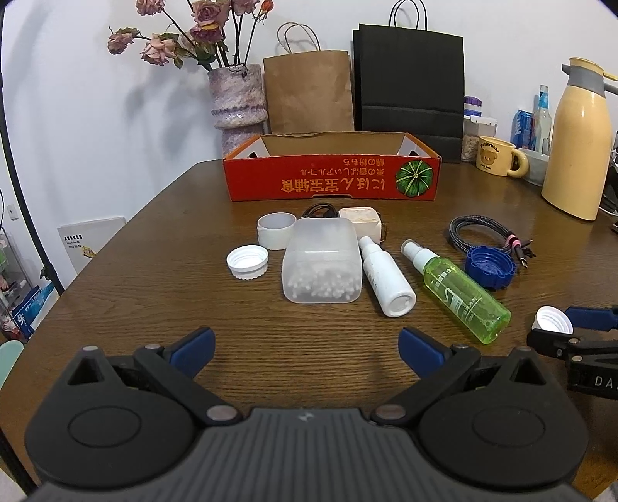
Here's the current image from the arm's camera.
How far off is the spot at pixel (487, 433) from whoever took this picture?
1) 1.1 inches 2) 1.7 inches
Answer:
2
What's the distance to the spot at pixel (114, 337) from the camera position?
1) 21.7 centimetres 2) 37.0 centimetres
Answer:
1
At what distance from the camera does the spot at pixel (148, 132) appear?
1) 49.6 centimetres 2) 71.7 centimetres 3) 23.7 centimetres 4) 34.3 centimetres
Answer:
2
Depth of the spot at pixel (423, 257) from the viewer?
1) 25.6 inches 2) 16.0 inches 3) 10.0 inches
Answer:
3
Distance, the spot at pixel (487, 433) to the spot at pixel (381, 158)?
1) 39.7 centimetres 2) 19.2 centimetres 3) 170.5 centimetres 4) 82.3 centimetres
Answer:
1
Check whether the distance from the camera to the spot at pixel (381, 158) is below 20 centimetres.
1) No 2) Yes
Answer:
1
